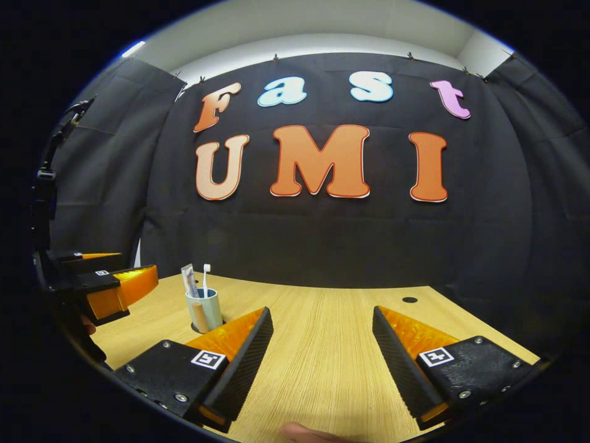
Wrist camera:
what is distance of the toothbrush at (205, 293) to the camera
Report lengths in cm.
38.3 centimeters
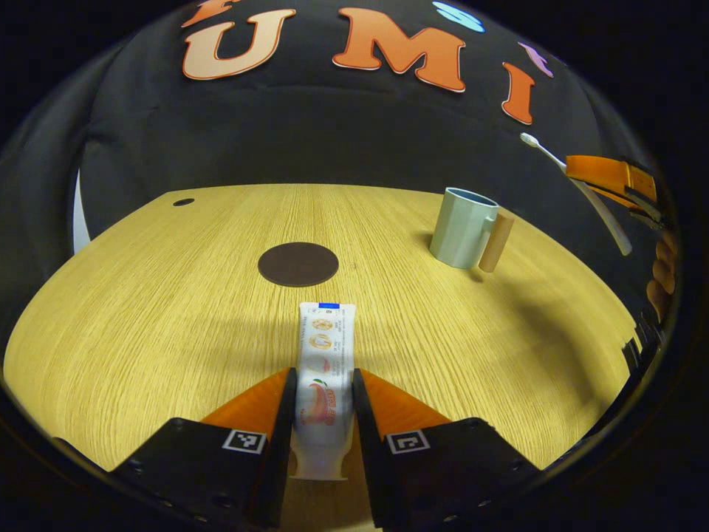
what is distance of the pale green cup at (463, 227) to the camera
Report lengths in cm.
28.4 centimeters
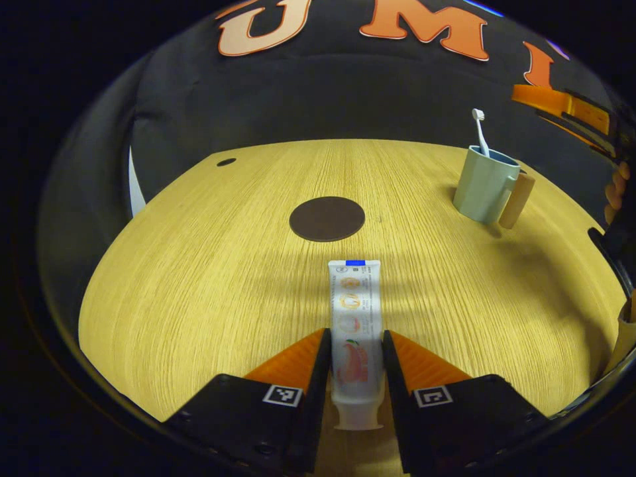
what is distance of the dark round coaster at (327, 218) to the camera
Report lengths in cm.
27.0 centimeters
